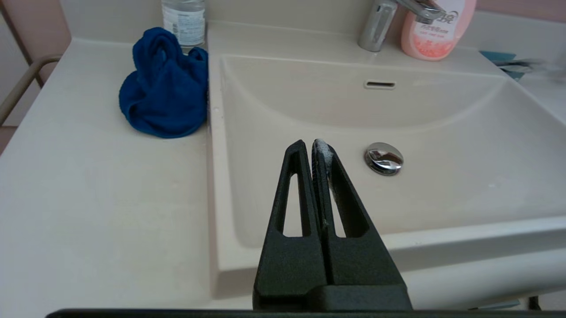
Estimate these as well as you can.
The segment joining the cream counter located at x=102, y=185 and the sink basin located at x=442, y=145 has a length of 55.9 centimeters.
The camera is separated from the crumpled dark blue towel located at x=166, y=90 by 36.2 centimeters.
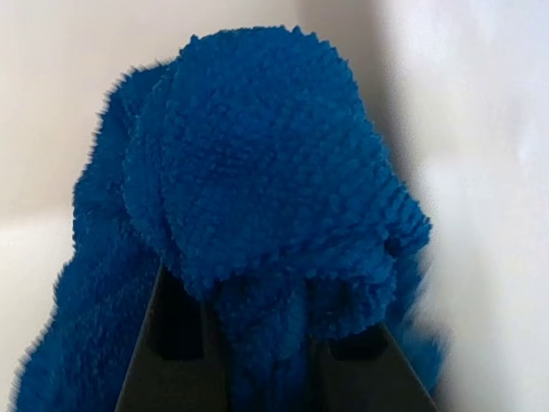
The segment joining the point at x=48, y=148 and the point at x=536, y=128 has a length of 20.7 centimeters.
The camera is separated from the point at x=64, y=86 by 15.8 centimeters.
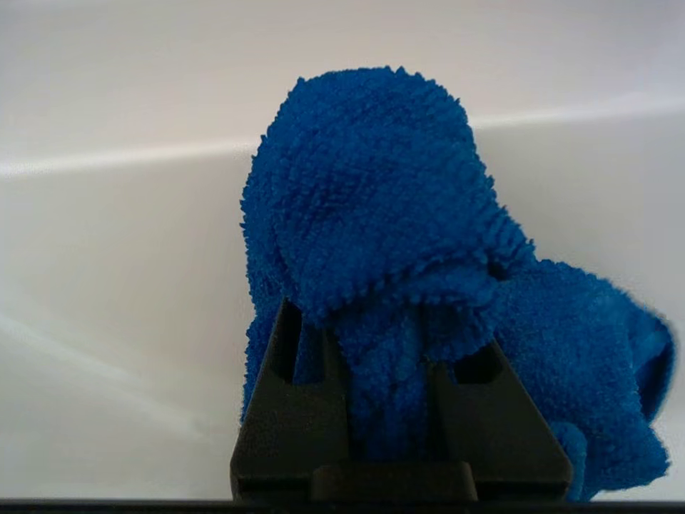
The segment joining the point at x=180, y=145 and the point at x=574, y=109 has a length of 12.8 centimeters.
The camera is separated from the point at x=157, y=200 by 14.6 centimeters.
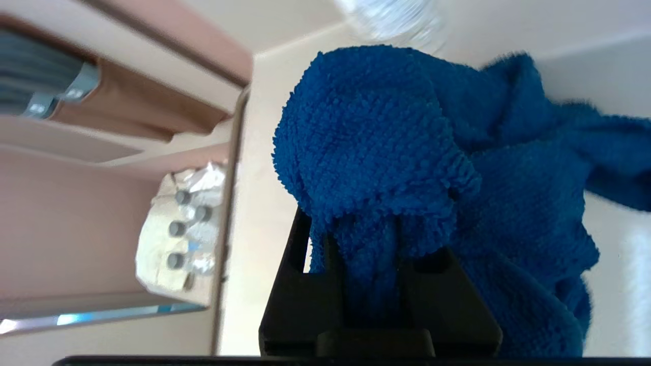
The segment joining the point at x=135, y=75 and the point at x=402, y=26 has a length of 37.2 centimeters.
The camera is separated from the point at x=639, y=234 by 19.2 centimeters.
